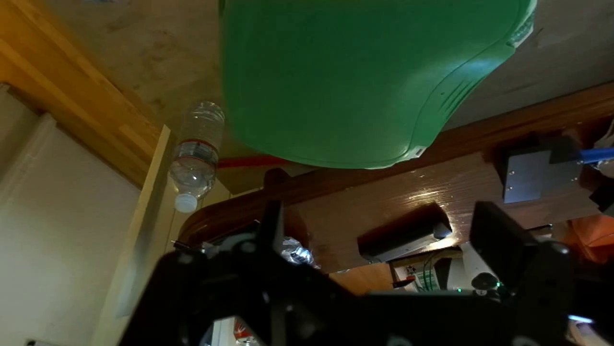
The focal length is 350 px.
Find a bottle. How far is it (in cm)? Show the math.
Location: (193, 168)
Edge pixels: (175, 153), (217, 160)
Size in the image = sqrt((217 - 175)^2 + (160 - 153)^2) = 43 px
True size ≈ 5.8 cm
Distance from the camera = focal length * true size / size in the image = 350 * 5.8 / 43 = 47.2 cm
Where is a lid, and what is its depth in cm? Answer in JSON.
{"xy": [186, 202], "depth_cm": 46.9}
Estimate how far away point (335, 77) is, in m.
0.29
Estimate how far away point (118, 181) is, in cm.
194.1
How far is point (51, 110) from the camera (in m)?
1.64
